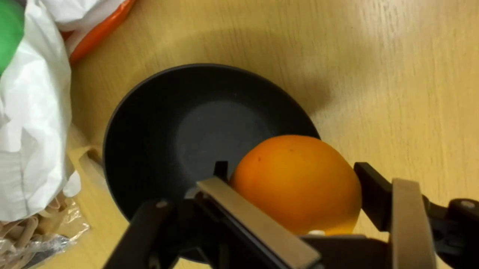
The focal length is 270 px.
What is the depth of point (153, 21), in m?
0.238
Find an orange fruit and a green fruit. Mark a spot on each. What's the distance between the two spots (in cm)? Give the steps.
Orange fruit: at (295, 178), depth ≈ 12.4 cm
Green fruit: at (12, 11), depth ≈ 20.1 cm
Gap across the image ≈ 22.1 cm
Depth gap = 20.1 − 12.4 = 7.7 cm
Total distance = √(gap across the image² + depth gap²) = √(22.1² + 7.7²) = 23.4 cm
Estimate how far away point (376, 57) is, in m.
0.230
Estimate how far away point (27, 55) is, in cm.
17.8
